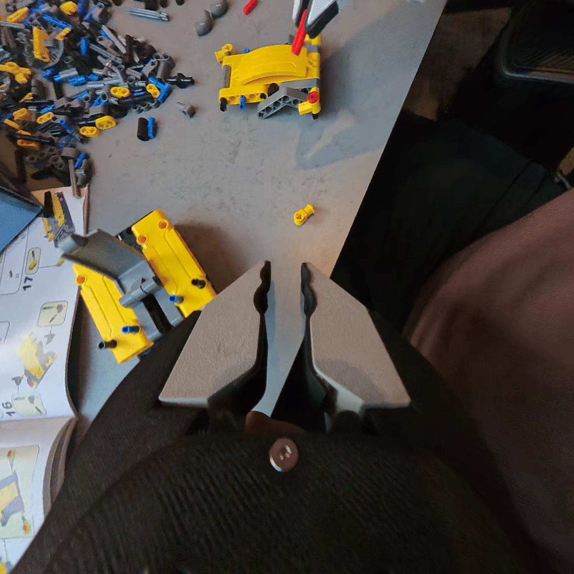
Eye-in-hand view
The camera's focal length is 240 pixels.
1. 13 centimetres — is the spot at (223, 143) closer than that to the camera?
No.
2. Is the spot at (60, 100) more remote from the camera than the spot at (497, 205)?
No.
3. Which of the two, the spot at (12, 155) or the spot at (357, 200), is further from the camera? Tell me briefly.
Farther: the spot at (12, 155)
